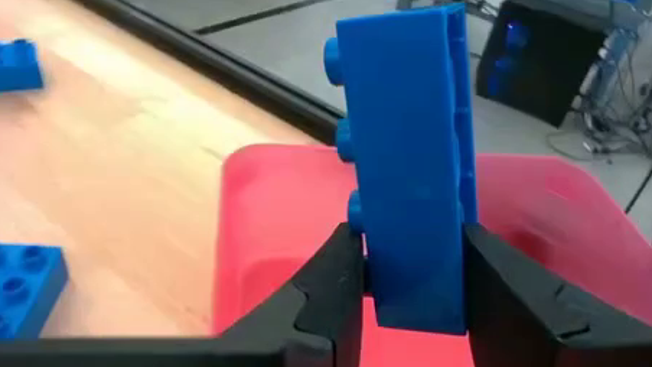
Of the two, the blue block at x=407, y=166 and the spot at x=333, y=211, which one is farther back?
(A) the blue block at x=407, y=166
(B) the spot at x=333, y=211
B
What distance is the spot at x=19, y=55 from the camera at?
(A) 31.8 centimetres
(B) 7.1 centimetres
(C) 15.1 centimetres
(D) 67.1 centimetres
A
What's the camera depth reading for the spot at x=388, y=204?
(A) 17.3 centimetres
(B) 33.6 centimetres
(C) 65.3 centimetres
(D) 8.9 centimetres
D
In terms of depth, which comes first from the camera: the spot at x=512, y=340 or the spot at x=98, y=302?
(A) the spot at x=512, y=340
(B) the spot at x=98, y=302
A
